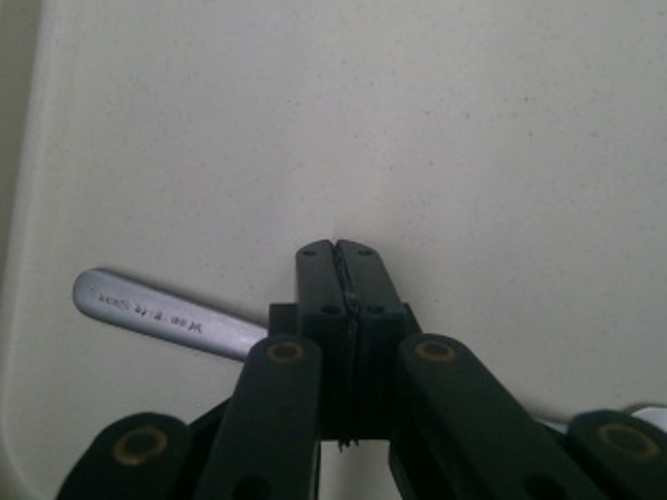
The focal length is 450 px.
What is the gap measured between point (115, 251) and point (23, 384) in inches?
1.85

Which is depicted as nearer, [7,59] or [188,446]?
[188,446]

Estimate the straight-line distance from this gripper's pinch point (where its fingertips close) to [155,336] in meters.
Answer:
0.048

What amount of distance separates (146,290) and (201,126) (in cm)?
4.5

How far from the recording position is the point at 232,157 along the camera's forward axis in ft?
0.370

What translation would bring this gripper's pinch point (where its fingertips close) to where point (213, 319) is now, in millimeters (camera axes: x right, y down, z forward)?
(-30, 9, 1)

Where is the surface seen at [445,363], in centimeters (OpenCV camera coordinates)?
(1.6, 1.7, 6.8)

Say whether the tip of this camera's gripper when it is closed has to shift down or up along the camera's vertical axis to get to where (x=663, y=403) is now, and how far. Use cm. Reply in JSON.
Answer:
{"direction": "down", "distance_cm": 2.5}

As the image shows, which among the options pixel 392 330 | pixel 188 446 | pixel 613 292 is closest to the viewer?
pixel 188 446

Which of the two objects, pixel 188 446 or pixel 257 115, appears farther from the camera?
pixel 257 115

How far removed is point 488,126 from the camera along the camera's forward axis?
0.107m

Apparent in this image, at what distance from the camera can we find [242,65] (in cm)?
11.2

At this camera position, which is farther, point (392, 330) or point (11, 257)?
point (11, 257)

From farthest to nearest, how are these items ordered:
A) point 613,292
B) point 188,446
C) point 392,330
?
1. point 613,292
2. point 392,330
3. point 188,446

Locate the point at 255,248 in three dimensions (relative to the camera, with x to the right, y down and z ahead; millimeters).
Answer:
(-20, 0, 113)

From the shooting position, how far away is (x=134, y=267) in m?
0.115

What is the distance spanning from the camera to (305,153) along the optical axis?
4.38 inches

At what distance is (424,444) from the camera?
0.066 m

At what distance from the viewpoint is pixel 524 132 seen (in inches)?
4.20

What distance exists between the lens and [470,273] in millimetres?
108

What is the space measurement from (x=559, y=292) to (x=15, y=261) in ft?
0.458

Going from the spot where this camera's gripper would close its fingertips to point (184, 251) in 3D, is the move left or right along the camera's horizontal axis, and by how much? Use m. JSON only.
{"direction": "left", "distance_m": 0.038}

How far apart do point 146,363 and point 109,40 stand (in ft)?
0.284

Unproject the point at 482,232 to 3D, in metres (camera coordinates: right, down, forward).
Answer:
(0.034, -0.004, 0.108)

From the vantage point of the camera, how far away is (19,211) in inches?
4.62

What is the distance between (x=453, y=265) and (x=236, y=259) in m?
0.053
